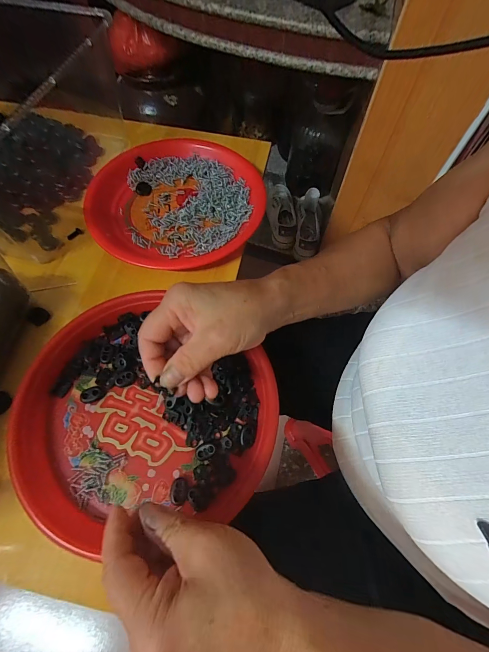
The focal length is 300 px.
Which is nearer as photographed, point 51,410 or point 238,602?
point 238,602

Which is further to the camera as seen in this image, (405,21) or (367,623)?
(405,21)

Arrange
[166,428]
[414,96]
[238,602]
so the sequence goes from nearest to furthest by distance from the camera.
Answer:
1. [238,602]
2. [166,428]
3. [414,96]

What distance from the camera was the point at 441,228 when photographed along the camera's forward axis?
24.0 cm

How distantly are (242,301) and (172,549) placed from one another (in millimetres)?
159

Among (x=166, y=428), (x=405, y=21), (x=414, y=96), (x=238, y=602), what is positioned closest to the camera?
(x=238, y=602)

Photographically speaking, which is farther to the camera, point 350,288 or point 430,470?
point 350,288

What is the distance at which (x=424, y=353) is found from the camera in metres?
0.20

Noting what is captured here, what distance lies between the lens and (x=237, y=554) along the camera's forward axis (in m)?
0.17

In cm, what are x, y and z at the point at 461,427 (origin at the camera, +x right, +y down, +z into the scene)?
(12.4, 5.8, 17.4)

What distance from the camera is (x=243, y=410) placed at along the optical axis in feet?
0.98

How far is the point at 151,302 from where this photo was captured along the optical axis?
0.34 m

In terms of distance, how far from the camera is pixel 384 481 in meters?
0.21

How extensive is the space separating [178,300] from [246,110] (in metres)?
1.13

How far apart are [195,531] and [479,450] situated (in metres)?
0.17

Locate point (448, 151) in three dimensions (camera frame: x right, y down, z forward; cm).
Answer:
(38.2, -32.7, 56.7)

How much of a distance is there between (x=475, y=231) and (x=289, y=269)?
0.422 ft

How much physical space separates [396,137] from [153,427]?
24.45 inches

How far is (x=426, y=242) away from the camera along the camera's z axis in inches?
10.14

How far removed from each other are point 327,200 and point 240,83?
452 millimetres

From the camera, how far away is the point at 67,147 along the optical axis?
44.8 centimetres

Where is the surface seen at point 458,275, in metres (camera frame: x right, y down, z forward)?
(0.136, -0.032, 0.193)

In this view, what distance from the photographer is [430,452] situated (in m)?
0.18
